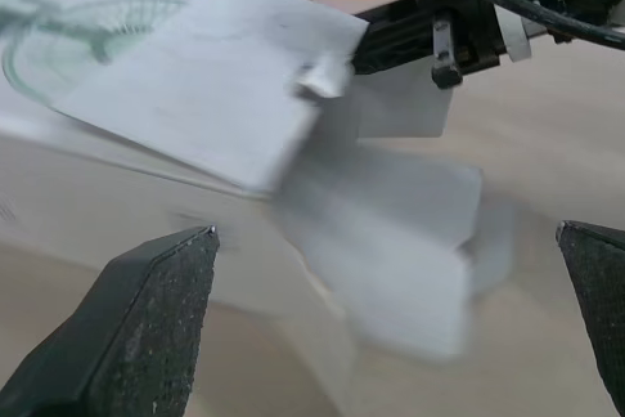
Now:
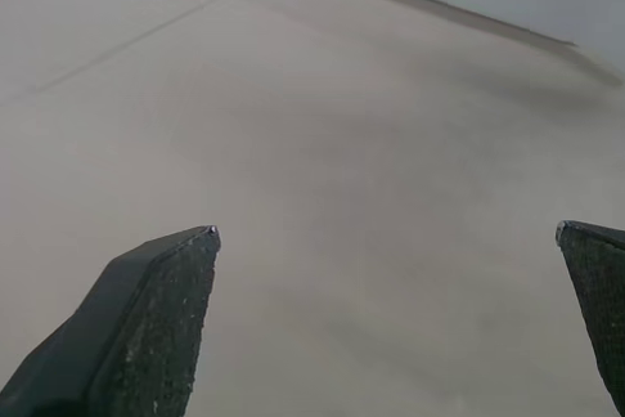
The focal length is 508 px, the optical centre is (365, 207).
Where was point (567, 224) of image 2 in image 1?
on the gripper
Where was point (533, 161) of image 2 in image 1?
out of view
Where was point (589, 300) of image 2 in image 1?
on the gripper
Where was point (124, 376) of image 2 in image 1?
on the gripper
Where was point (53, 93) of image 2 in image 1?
hidden
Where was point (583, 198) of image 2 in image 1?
out of view
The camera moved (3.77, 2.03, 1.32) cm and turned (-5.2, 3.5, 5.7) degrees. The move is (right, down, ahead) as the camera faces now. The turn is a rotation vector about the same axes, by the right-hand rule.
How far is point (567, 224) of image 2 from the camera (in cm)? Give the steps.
Same point in image 1: it moves with the camera, so can't triangulate
Depth by eye: about 10.1 cm
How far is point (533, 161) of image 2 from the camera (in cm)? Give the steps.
Same point in image 1: out of view, so can't triangulate
Depth by eye: about 27.2 cm
